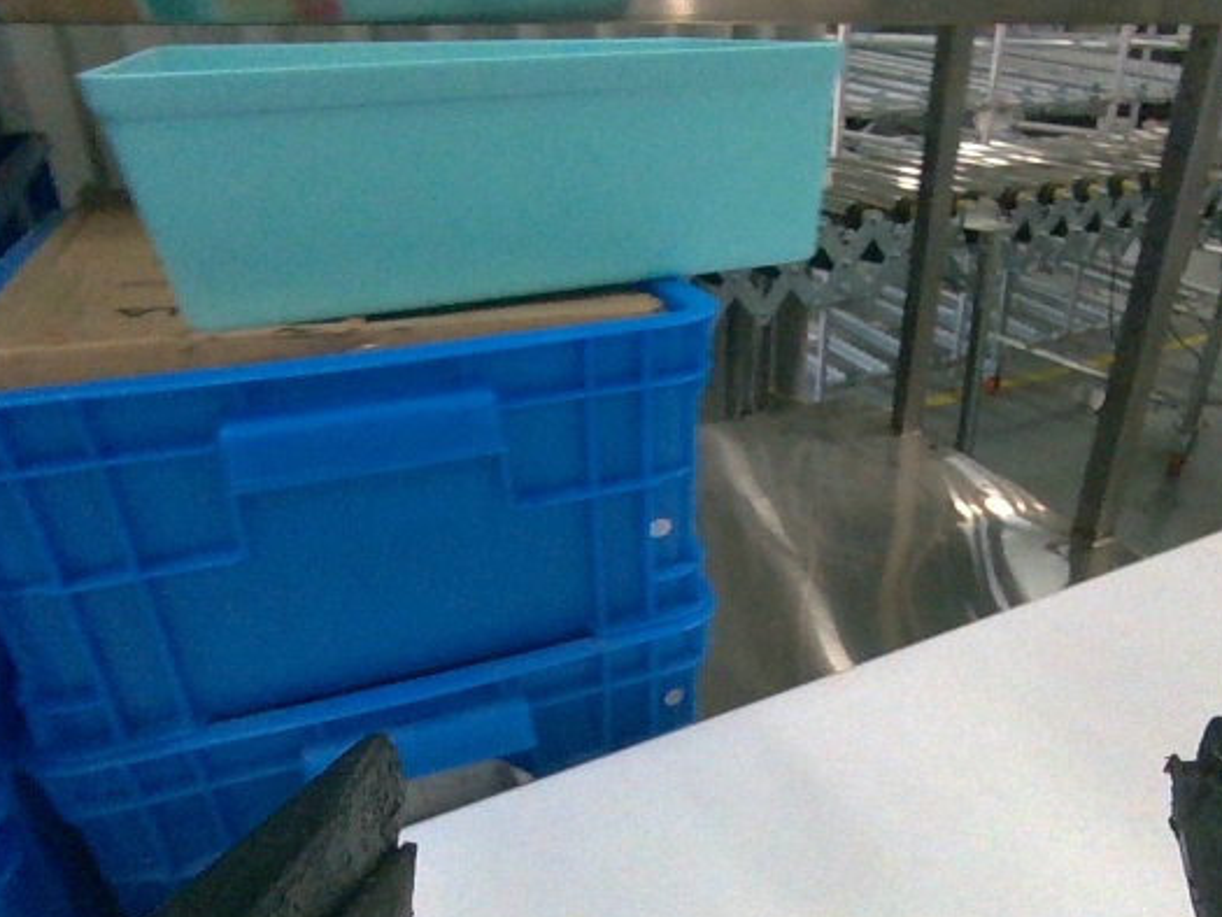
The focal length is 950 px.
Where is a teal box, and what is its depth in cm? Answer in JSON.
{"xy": [464, 164], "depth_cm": 43.6}
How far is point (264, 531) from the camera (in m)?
0.42
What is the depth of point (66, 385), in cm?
35.5
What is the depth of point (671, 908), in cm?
40.4
